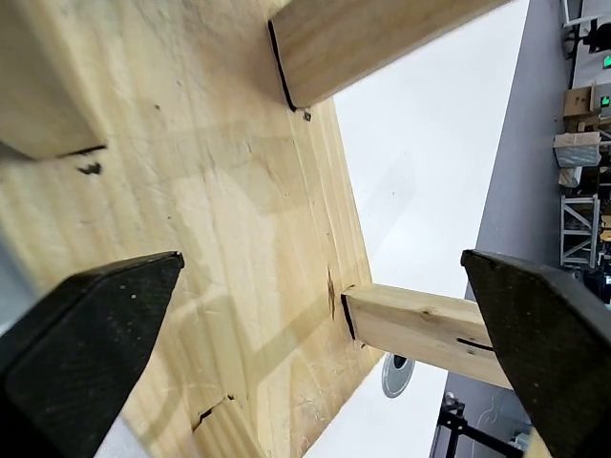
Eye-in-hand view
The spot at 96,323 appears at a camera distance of 6.3 cm.
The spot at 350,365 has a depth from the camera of 21.8 cm.
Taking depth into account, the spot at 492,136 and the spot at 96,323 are 46.8 cm apart.
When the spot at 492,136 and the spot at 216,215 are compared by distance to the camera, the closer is the spot at 216,215.
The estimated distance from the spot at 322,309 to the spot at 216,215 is 10.2 cm.
